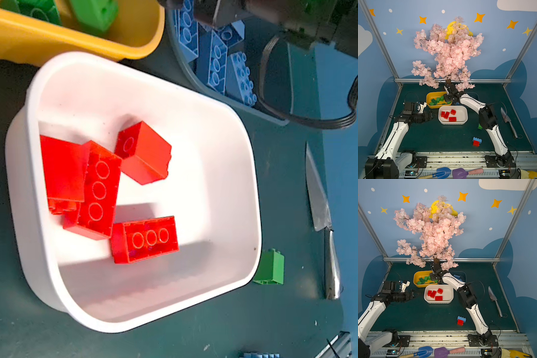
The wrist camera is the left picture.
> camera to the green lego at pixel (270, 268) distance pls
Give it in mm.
439 millimetres or so.
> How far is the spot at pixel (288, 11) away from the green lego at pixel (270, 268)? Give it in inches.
Approximately 12.9 inches.
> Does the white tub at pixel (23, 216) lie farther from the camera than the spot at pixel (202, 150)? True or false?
False
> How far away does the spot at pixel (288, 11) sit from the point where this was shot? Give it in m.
Close to 0.178 metres.
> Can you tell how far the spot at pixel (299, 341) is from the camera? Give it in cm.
It's about 53.8 centimetres away.
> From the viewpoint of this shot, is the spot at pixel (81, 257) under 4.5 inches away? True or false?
False
